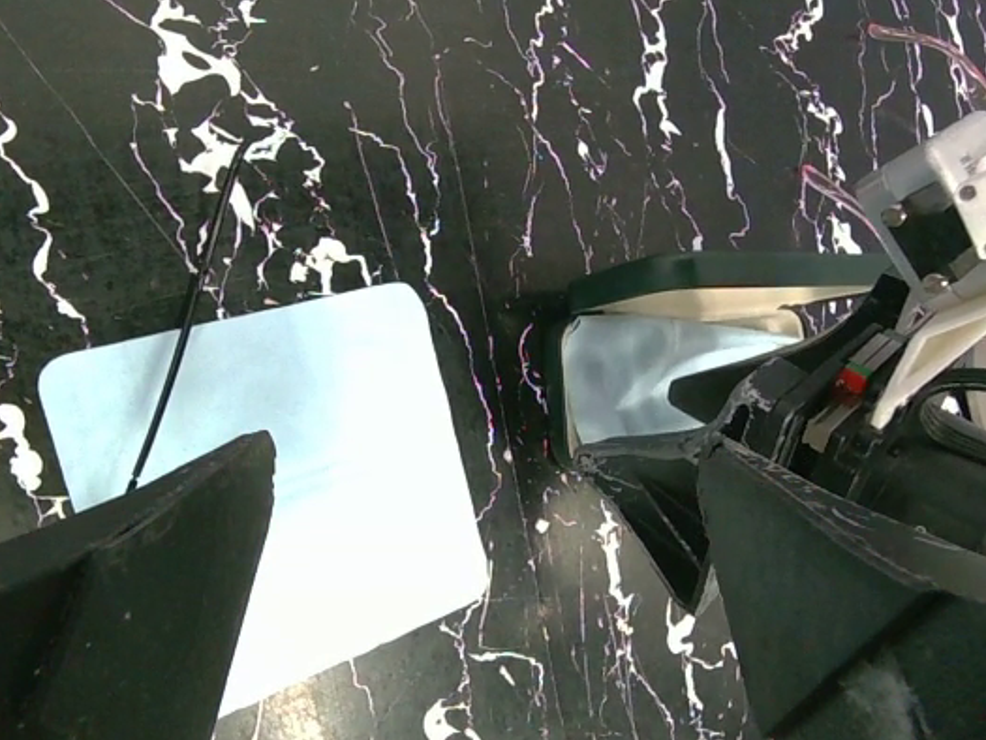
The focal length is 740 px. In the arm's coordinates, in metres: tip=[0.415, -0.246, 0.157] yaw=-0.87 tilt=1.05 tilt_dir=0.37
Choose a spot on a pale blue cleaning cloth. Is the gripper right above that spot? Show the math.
Pale blue cleaning cloth: pixel (374, 555)
Spot straight below the gripper: (295, 440)
Error right in the image ≈ 0.034 m
Error up in the image ≈ -0.044 m
Image right, in the arm's axes = (cos(yaw), sin(yaw)) = (cos(-0.87), sin(-0.87)) = (0.645, -0.764)
Image up, in the arm's axes = (-sin(yaw), cos(yaw)) = (0.764, 0.645)
Move = error right · image right + error up · image up = 0.034 · (0.645, -0.764) + (-0.044) · (0.764, 0.645) = (-0.012, -0.054) m
Goal = tip + move = (0.415, -0.246) + (-0.012, -0.054) = (0.403, -0.300) m
Length of the move = √((-0.012)² + (-0.054)²) = 0.055 m
Lined up (within 0.02 m)? 0.055 ≥ 0.02, so no
